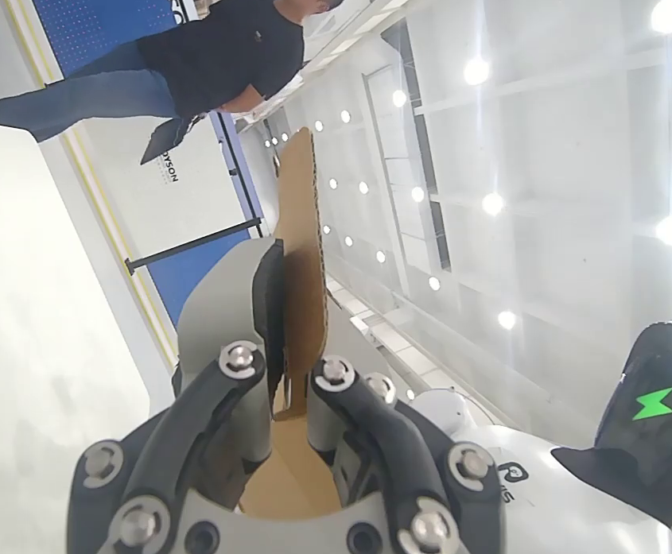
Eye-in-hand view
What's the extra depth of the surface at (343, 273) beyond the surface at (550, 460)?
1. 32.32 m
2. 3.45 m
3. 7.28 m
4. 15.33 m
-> 3.
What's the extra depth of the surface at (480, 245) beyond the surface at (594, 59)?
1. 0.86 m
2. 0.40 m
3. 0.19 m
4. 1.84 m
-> 4.
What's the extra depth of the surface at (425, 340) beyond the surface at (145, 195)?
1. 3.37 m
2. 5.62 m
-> 1.
